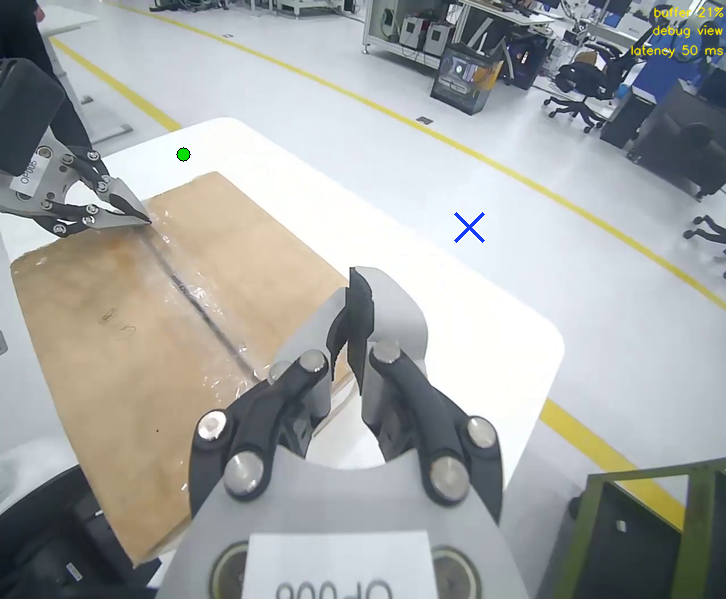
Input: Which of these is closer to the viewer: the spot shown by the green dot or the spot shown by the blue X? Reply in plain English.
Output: Of the two, the spot shown by the green dot and the spot shown by the blue X, the one nearest the camera is the spot shown by the green dot.
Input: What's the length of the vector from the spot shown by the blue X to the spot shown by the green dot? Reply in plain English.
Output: The spot shown by the blue X and the spot shown by the green dot are 137.9 cm apart.
